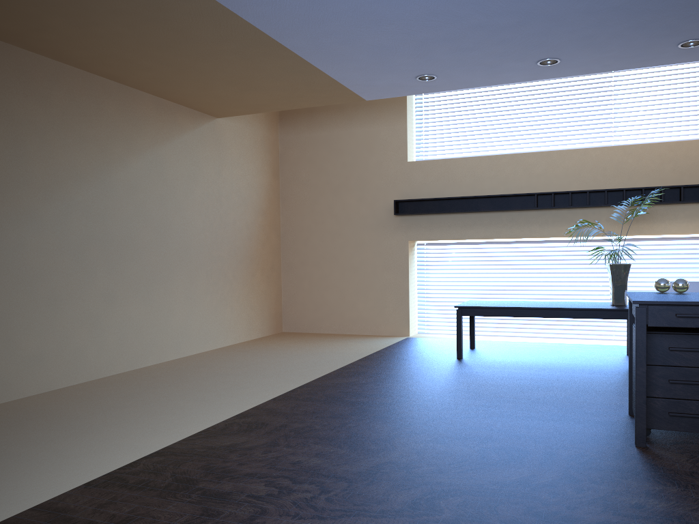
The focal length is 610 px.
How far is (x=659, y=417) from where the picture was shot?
149 inches

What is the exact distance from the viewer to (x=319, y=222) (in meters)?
9.29

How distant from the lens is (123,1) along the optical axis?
14.2 feet

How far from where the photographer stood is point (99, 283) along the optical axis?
606 cm

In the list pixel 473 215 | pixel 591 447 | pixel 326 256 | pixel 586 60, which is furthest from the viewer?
pixel 326 256

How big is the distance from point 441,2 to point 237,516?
12.2 ft

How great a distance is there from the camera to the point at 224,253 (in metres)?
8.09

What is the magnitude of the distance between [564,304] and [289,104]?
3989 mm

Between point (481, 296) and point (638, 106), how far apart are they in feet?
10.6

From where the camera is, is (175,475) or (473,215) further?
(473,215)

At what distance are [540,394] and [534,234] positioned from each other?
352cm

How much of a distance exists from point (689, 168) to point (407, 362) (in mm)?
4254

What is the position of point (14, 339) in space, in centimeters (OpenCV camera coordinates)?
(-286, 53, 518)

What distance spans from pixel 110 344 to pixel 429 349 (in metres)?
3.71

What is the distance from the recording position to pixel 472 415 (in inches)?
175

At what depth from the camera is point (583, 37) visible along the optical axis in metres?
5.19

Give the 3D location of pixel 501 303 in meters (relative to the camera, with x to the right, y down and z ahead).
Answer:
(1.76, 0.30, 7.02)

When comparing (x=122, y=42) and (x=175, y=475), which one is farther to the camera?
(x=122, y=42)

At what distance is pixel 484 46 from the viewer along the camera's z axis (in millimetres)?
5359

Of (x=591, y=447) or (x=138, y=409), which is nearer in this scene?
(x=591, y=447)

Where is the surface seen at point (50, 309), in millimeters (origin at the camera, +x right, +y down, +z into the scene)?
(-2726, 287, 5512)

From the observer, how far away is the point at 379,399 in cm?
498

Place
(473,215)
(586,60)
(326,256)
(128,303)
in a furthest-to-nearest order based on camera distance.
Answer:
(326,256) > (473,215) > (128,303) > (586,60)
